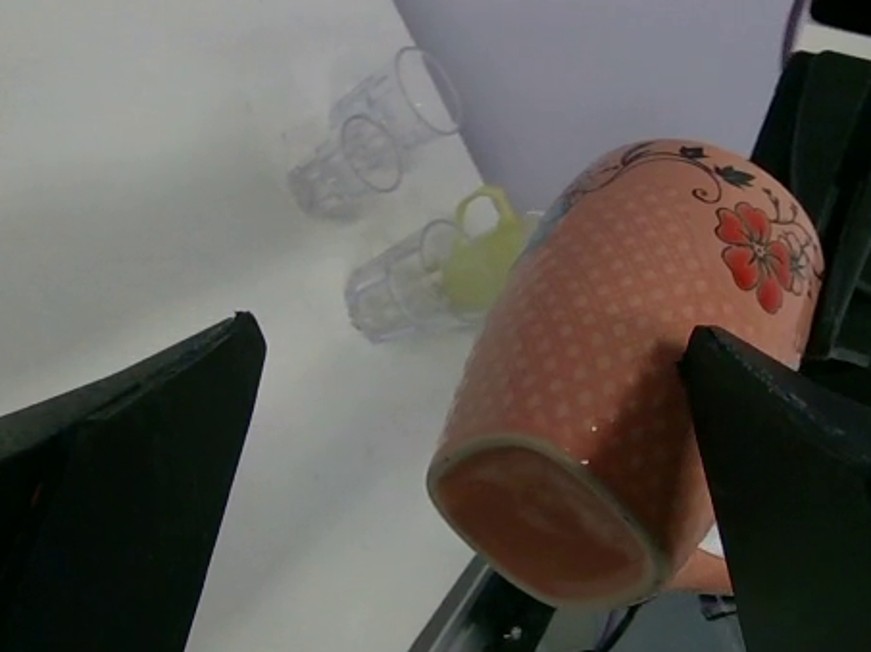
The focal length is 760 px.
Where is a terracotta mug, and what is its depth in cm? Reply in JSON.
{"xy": [566, 474], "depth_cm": 14.0}
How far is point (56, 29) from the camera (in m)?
0.468
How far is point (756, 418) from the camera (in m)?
0.109
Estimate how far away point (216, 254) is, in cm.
50.8
